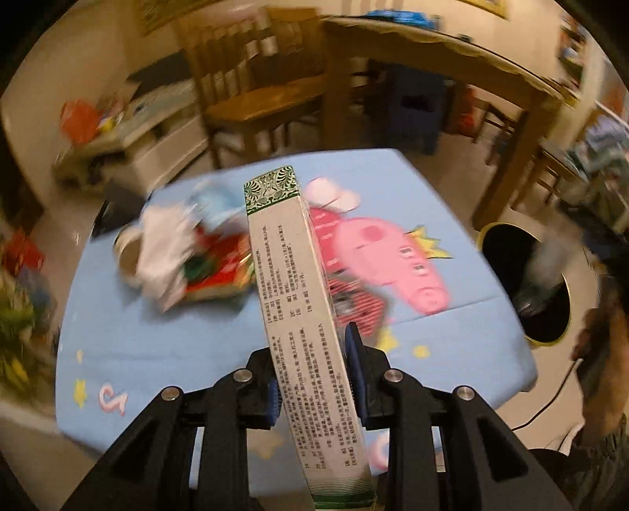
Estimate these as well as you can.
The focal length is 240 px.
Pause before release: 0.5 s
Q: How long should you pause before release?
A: I should pause for 0.5 seconds before release.
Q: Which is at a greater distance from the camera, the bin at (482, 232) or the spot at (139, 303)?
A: the bin at (482, 232)
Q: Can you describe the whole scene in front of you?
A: I am holding a long, narrow box with printed text and green patterned ends above a table with a light blue cartoon-pig cloth. Some packets and crumpled items sit on the left of the table, and a round black-and-yellow container is on the right. Wooden chairs and a larger table stand in the background, and a person's hand is visible at the right edge.
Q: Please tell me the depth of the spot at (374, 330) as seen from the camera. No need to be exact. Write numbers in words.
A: two hundred twenty millimetres
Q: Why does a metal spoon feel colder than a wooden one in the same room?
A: Metal conducts heat away from the skin faster than wood does.
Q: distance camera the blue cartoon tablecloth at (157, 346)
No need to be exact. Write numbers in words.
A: two hundred fourteen millimetres
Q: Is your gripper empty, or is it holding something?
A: Holding something
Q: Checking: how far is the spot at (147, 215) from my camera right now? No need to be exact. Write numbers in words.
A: two hundred twenty-three millimetres
